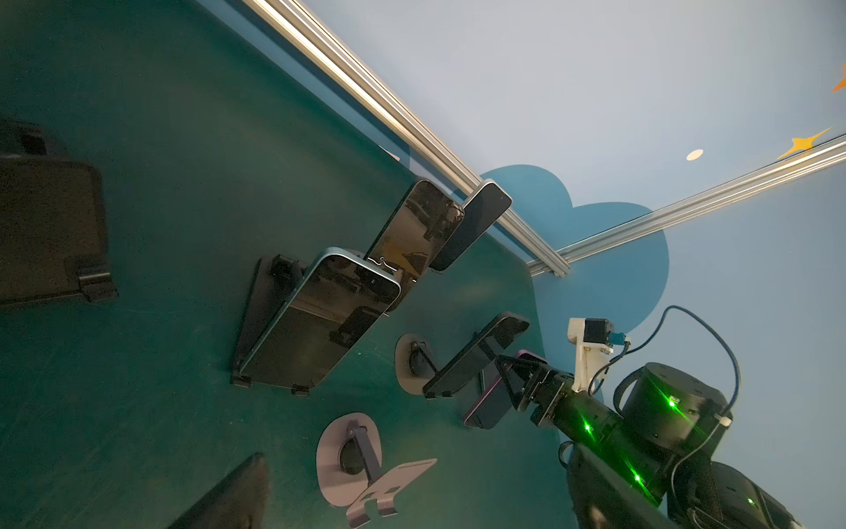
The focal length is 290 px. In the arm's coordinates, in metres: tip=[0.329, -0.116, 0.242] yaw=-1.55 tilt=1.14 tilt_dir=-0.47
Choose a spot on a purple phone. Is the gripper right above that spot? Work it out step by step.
Purple phone: at (491, 406)
Spot straight below the gripper: (207, 458)
Gap right in the picture ≈ 0.365 m
Gap up in the picture ≈ 0.059 m
Picture right, in the arm's axes = (cos(yaw), sin(yaw)) = (cos(-1.55), sin(-1.55)) = (0.021, -1.000)
Picture up, in the arm's axes = (-sin(yaw), cos(yaw)) = (1.000, 0.021)
Move = gap right × picture right + gap up × picture up = 0.365 × (0.021, -1.000) + 0.059 × (1.000, 0.021) = (0.067, -0.364) m
New position = tip + move = (0.329, -0.116) + (0.067, -0.364) = (0.396, -0.480) m
Length of the move = √(0.067² + (-0.364)²) = 0.370 m
Lined up (within 0.02 m)? 0.370 ≥ 0.02, so no
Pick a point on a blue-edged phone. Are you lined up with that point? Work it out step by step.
Blue-edged phone: at (345, 292)
Spot straight below the gripper: (207, 458)
Gap right in the picture ≈ 0.030 m
Gap up in the picture ≈ 0.101 m
Picture right, in the arm's axes = (cos(yaw), sin(yaw)) = (cos(-1.55), sin(-1.55)) = (0.021, -1.000)
Picture up, in the arm's axes = (-sin(yaw), cos(yaw)) = (1.000, 0.021)
Move = gap right × picture right + gap up × picture up = 0.030 × (0.021, -1.000) + 0.101 × (1.000, 0.021) = (0.102, -0.028) m
New position = tip + move = (0.329, -0.116) + (0.102, -0.028) = (0.431, -0.144) m
Length of the move = √(0.102² + (-0.028)²) = 0.106 m
Lined up (within 0.02 m)? 0.106 ≥ 0.02, so no
